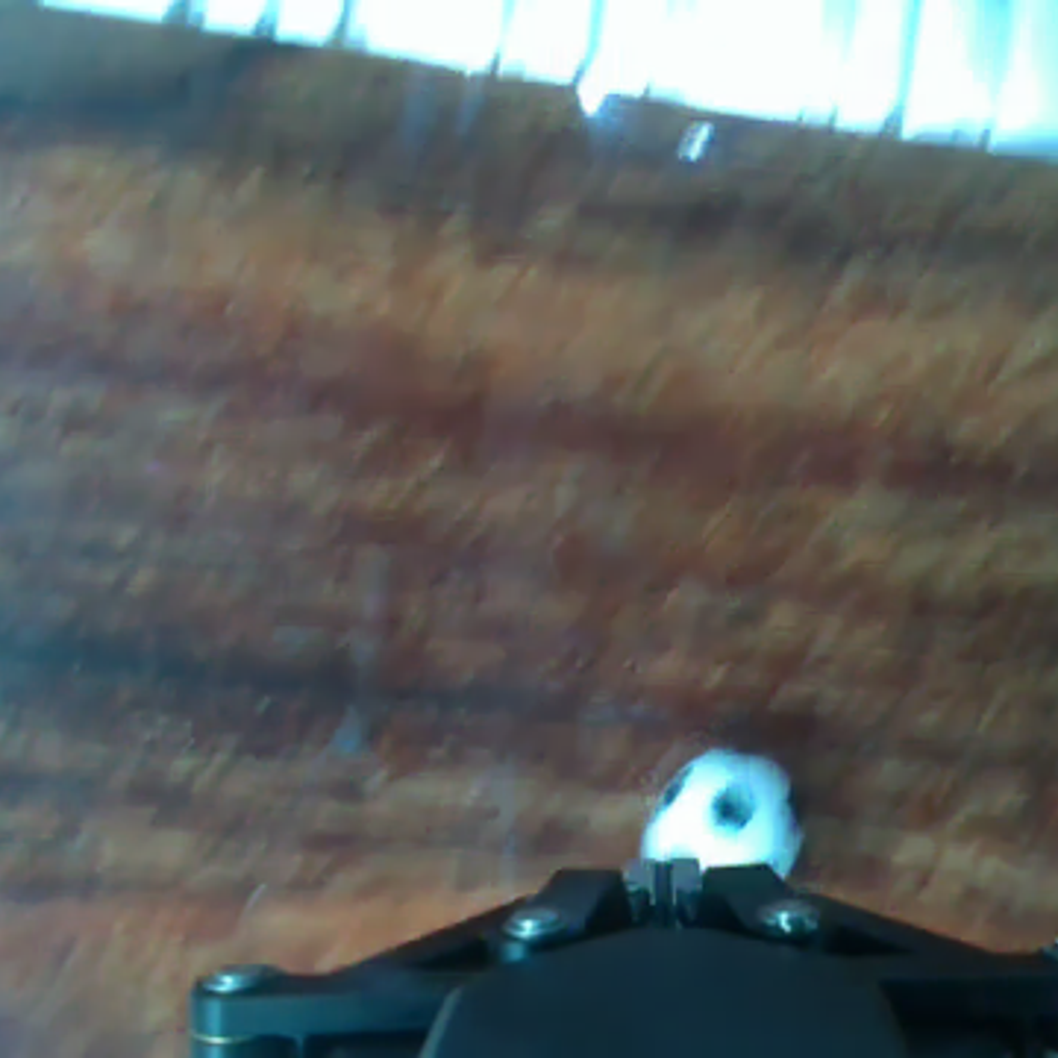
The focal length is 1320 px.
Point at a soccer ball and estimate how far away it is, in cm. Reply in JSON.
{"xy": [721, 824], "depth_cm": 31.8}
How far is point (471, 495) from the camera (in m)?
0.33
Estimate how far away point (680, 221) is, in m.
0.34
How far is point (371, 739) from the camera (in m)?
0.33
